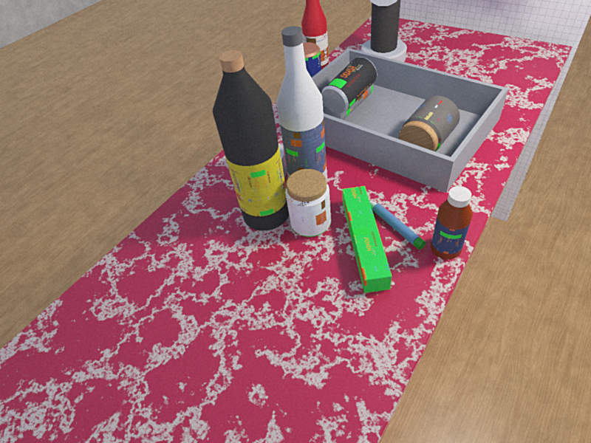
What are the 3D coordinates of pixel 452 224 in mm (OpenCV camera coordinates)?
(231, 4, 626)

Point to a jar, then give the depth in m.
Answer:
[431, 123], 0.795 m

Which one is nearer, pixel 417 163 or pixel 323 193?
pixel 323 193

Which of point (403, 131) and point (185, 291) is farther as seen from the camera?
point (403, 131)

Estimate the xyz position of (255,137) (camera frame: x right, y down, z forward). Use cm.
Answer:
(-5.7, -12.2, 61.9)

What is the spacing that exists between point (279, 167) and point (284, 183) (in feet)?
0.144

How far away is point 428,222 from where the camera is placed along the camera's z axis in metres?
0.743

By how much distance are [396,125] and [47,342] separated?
0.771 m

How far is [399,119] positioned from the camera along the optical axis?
940 millimetres

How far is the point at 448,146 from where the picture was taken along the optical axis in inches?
34.04

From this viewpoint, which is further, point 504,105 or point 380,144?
point 504,105

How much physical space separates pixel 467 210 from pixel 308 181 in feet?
0.806

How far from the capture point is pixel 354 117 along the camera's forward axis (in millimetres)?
962

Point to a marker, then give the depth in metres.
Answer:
(398, 225), 0.725 metres

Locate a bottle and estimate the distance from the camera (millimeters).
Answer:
(452, 224), 626 millimeters

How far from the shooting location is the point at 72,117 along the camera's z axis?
2.416 metres

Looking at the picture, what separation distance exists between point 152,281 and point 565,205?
157.7cm

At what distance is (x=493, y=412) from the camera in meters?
1.176

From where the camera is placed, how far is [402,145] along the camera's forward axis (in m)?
0.775

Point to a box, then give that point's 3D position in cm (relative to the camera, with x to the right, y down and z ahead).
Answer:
(366, 241), at (11.3, 3.1, 68.4)

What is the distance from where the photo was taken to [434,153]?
748mm
